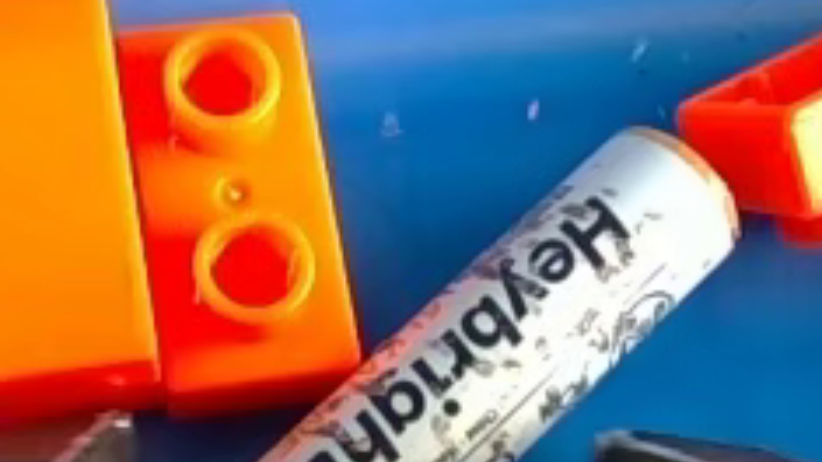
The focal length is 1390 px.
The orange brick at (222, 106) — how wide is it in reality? about 0.6 inches
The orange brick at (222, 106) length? about 1.1 inches
